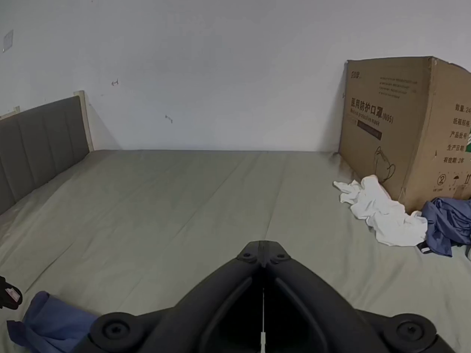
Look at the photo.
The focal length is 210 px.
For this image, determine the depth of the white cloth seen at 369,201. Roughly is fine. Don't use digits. Six hundred eleven millimetres.
